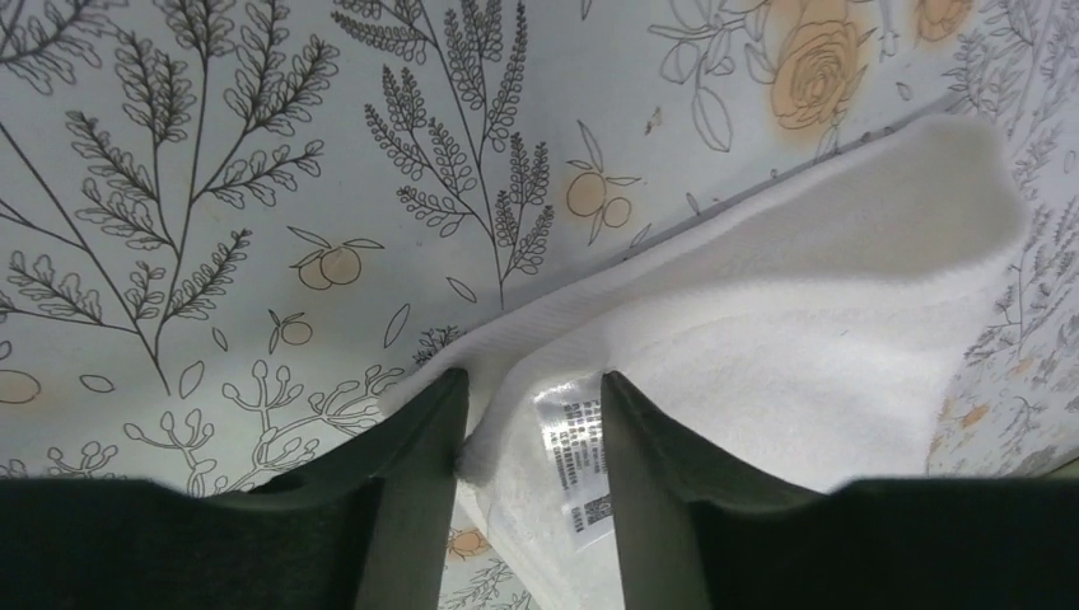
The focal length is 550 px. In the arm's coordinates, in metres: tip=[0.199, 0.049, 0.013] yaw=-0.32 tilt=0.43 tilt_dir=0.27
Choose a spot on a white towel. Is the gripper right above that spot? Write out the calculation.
White towel: pixel (792, 320)
Spot straight below the gripper: (532, 382)
Error right in the picture ≈ 0.087 m
Error up in the picture ≈ -0.001 m
Picture right, in the arm's axes = (cos(yaw), sin(yaw)) = (cos(-0.32), sin(-0.32)) = (0.949, -0.315)
Picture up, in the arm's axes = (-sin(yaw), cos(yaw)) = (0.315, 0.949)
Move = error right · picture right + error up · picture up = 0.087 · (0.949, -0.315) + (-0.001) · (0.315, 0.949) = (0.082, -0.028) m
Goal = tip + move = (0.199, 0.049) + (0.082, -0.028) = (0.281, 0.021) m
Distance to move = √(0.082² + (-0.028)²) = 0.087 m
Lined up (within 0.02 m)? 0.087 ≥ 0.02, so no
